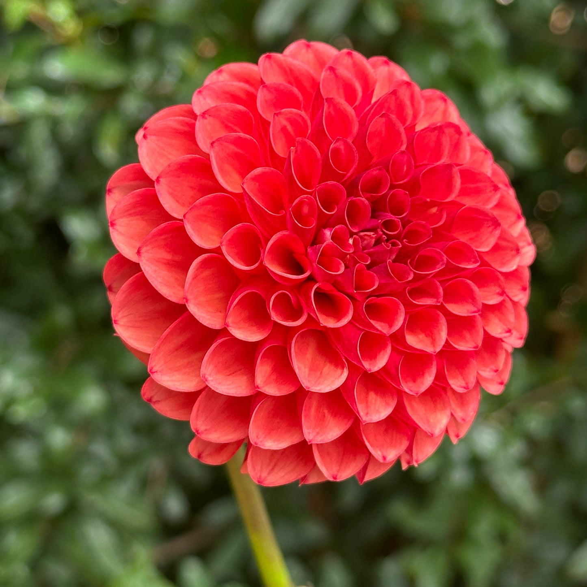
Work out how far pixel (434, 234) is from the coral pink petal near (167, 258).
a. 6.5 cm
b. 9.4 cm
a
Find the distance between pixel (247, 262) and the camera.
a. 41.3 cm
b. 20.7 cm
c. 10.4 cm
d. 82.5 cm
b
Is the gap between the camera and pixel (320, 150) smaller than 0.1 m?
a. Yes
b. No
b
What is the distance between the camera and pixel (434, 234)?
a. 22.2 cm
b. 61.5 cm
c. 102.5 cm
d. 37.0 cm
a
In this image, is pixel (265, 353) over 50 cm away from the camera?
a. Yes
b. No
b
